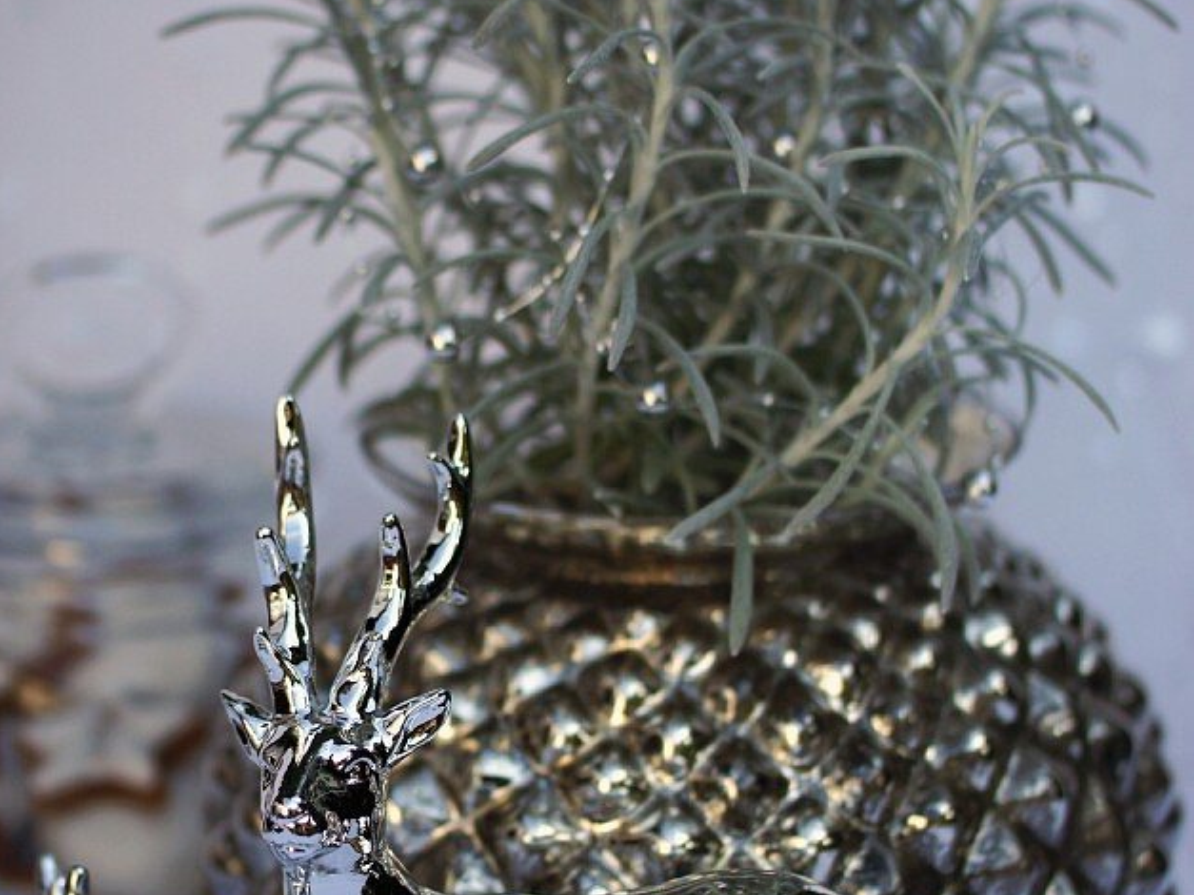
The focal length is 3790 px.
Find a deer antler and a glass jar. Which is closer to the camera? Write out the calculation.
Deer antler: pixel (286, 574), depth ≈ 71.7 cm
Glass jar: pixel (69, 617), depth ≈ 93.5 cm
Comparison: 71.7 < 93.5
Closer to the camera: deer antler
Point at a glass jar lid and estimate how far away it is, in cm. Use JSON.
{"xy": [82, 433], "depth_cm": 98.6}
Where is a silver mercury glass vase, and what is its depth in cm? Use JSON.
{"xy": [772, 775], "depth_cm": 77.5}
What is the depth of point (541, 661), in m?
0.788
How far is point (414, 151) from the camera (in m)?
0.804
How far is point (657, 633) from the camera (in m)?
0.787
